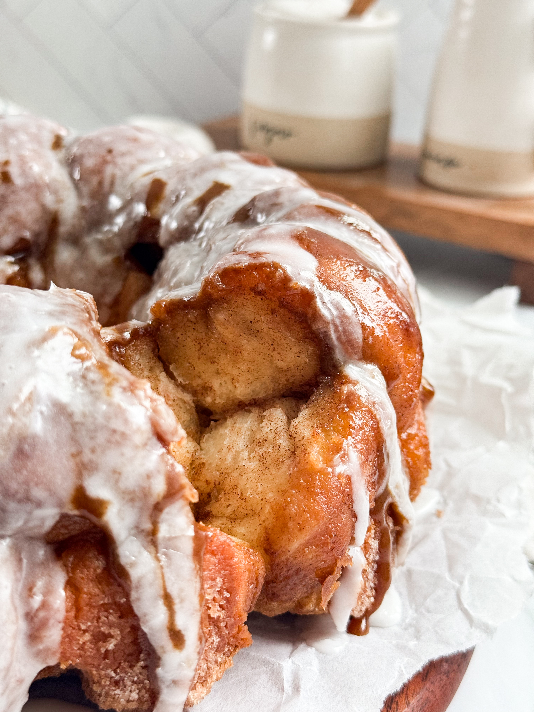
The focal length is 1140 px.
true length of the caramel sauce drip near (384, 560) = 0.04 meters.
